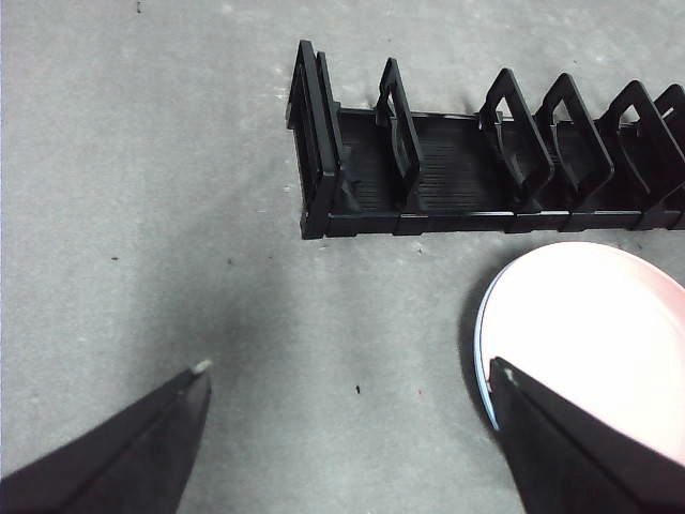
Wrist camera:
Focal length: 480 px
Determine if the end effector, advanced 20 centimetres along its pointing direction, would still be short of the black rack at (389,168). True or false?
Answer: True
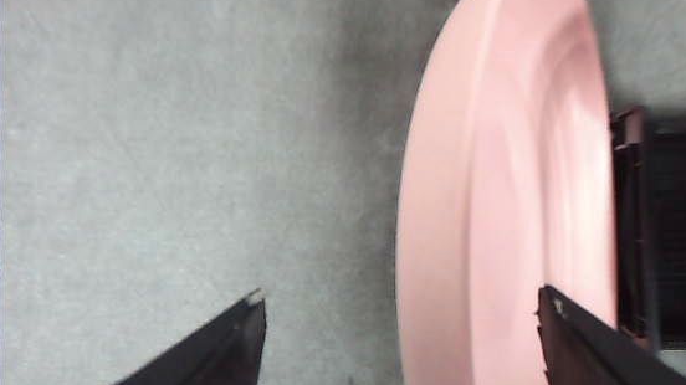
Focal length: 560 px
Determine if the end effector, advanced 7 centimetres along its pointing direction, would still be short of the pink plate at (507,210). True or false?
Answer: True
